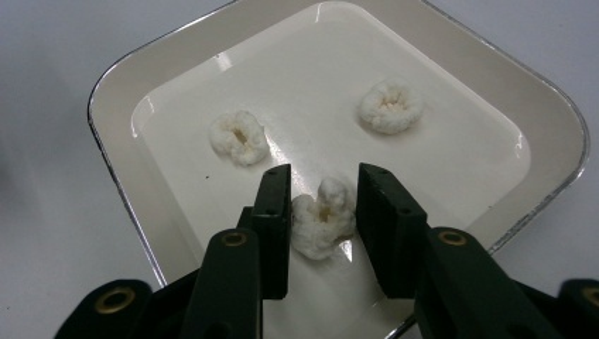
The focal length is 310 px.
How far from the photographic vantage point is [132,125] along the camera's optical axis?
0.456 feet

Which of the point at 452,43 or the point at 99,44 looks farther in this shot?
the point at 99,44

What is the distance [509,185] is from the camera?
112 mm

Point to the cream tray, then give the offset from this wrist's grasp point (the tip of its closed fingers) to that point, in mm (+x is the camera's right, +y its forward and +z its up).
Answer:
(123, 188), offset (-70, -5, 0)

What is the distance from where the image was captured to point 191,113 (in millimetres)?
140

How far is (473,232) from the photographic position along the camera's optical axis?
102 millimetres

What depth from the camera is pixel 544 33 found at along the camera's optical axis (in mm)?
151

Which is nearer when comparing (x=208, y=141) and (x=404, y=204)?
(x=404, y=204)

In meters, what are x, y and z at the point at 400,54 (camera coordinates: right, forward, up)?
(0.049, 0.147, 0.055)

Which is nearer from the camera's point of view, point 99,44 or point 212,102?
point 212,102

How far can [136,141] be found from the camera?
5.30 inches

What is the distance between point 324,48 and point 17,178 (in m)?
0.152

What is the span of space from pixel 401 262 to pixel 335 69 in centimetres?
10.2

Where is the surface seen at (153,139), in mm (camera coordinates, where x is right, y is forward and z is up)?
(-64, 136, 13)

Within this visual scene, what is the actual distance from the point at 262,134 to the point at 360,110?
0.042 meters

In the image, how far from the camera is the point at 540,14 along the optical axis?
15.7 centimetres

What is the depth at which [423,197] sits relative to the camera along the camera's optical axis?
11.3 cm

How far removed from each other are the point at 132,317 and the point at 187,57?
129mm
